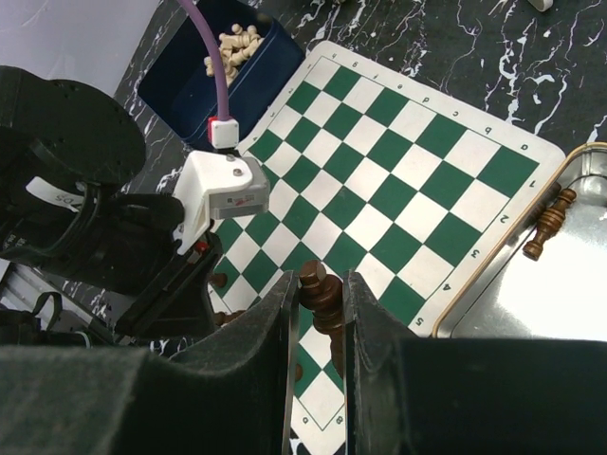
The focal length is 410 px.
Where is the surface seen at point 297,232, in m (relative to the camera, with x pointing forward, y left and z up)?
(0.440, 0.005, -0.006)

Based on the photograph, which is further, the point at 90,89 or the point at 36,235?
the point at 36,235

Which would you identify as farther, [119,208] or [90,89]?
[119,208]

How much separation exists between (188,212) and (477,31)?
0.331m

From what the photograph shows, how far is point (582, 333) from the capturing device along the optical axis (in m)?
0.269

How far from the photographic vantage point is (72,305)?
2.083 ft

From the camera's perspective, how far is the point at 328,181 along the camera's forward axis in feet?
1.434

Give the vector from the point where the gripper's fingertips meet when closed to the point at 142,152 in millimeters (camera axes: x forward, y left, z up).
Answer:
(77, 91, 59)

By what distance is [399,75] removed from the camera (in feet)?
1.409

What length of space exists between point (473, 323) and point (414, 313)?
0.163ft

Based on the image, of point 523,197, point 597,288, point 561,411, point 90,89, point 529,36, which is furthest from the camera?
point 529,36

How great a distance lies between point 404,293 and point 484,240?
0.266ft

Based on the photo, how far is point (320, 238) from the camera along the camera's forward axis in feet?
1.381

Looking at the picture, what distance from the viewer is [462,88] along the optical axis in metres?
0.384

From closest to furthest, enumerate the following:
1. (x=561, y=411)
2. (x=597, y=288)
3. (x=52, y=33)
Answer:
(x=561, y=411)
(x=597, y=288)
(x=52, y=33)

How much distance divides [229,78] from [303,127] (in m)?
0.164

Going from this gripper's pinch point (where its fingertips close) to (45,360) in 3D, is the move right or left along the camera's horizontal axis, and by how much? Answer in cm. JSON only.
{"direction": "left", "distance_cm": 2.8}

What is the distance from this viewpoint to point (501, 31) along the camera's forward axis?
38.0 centimetres

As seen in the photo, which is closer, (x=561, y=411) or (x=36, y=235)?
(x=561, y=411)

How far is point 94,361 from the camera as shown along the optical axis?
0.114ft

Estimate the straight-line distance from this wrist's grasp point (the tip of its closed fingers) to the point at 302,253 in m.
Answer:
0.280

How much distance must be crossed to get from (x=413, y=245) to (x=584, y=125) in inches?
6.71

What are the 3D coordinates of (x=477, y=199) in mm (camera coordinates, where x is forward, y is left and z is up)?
(342, -151, 24)

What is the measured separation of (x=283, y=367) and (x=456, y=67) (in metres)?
0.391

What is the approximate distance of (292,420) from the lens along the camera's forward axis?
0.376 meters

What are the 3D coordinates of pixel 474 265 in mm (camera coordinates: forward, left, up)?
(327, -141, -32)

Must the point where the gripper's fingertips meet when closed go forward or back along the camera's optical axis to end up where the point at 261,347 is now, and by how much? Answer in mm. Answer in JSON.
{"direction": "back", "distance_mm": 70}
